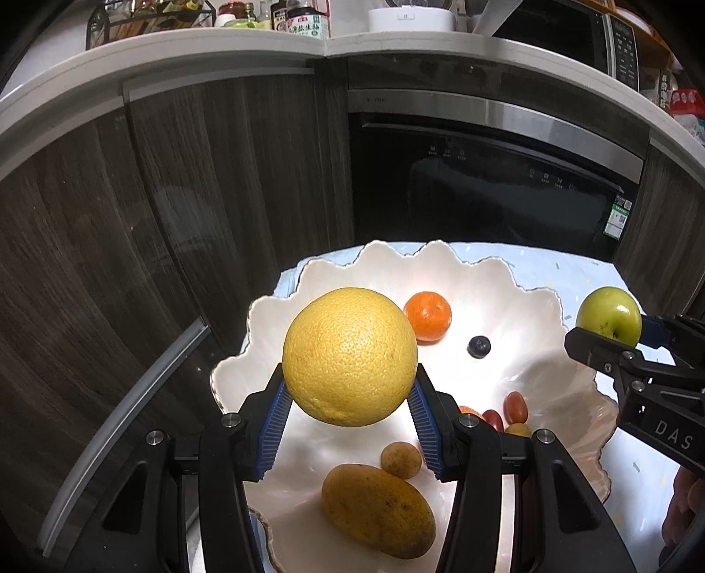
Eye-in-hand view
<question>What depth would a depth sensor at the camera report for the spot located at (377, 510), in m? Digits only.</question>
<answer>0.110</answer>
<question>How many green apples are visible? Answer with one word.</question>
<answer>One</answer>
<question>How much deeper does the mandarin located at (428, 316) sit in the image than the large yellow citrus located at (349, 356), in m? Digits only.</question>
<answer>0.132</answer>
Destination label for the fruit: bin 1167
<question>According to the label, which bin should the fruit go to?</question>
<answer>The fruit should go to bin 1167.</answer>
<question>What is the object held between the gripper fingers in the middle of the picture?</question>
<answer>A round yellow citrus fruit</answer>
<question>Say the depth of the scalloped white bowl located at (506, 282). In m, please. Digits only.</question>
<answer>0.224</answer>
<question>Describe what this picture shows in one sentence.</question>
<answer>A black gripper holds a yellow citrus fruit over a white scalloped bowl of assorted produce in a kitchen, while another gripper on the right holds a green apple.</answer>
